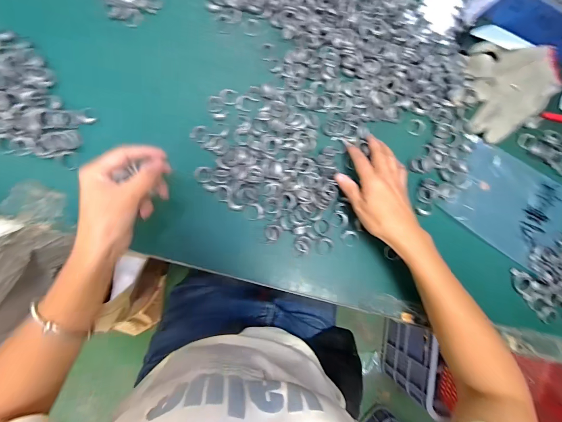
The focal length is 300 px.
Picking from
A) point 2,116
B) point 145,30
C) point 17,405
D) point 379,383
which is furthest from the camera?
point 379,383

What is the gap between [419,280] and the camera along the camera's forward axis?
349mm

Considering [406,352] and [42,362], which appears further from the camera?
[406,352]

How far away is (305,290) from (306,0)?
0.415m

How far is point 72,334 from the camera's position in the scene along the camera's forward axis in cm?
31.3

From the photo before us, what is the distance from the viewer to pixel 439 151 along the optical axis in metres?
0.438

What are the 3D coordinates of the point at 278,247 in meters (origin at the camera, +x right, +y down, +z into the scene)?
(-0.004, 0.051, 0.416)

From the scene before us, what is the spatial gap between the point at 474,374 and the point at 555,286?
213 mm

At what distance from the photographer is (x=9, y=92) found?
38.4 cm

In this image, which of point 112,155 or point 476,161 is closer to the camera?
point 112,155

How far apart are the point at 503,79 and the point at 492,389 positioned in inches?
17.54

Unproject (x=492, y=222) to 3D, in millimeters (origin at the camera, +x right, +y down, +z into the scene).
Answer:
(311, 17, 440)

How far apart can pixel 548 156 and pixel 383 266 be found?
0.321 metres

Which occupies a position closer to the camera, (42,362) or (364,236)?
(42,362)

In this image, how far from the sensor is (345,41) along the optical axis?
1.427 ft

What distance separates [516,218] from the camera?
1.476 feet

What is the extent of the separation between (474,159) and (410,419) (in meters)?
1.002

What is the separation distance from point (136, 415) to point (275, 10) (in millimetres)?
519

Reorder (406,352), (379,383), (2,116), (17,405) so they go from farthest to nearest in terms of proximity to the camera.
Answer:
1. (379,383)
2. (406,352)
3. (2,116)
4. (17,405)

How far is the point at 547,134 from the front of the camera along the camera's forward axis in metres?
0.478

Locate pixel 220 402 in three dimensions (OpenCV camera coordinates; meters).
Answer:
(-0.052, 0.165, 0.258)

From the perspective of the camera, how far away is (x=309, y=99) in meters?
0.419

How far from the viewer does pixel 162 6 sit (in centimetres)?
42.1
